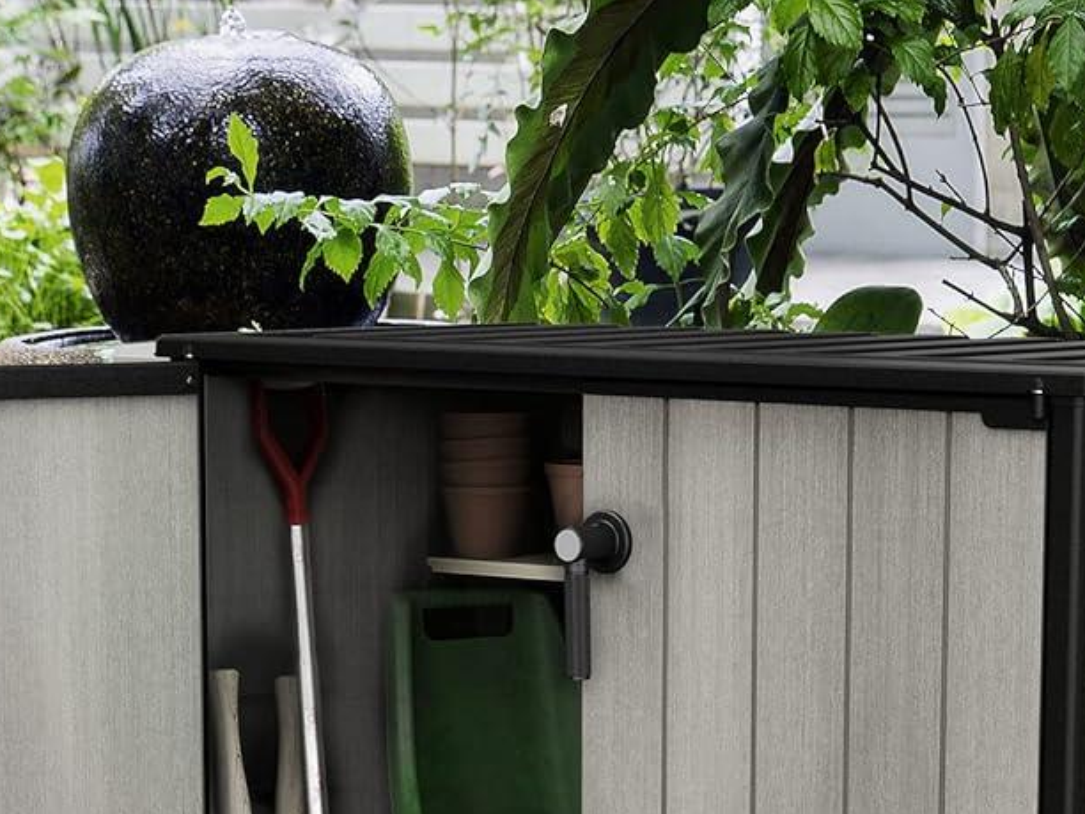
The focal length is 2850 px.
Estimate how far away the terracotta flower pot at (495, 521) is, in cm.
382.0
